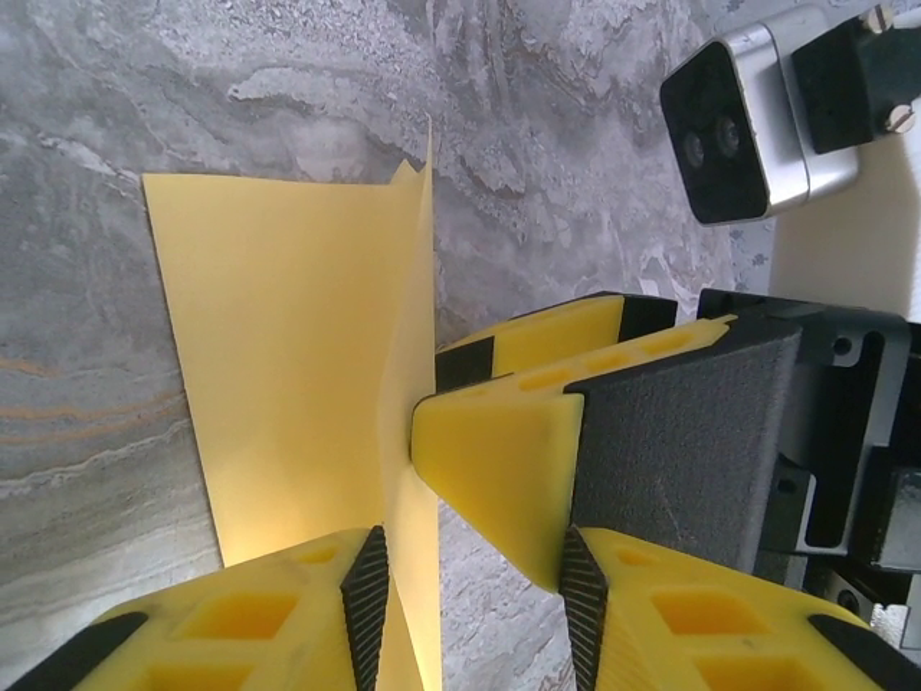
the paper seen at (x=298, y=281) depth (from camera) - 13.0 cm
shift to point the jaws at the paper - Left by 4.1 cm, then up by 2.9 cm
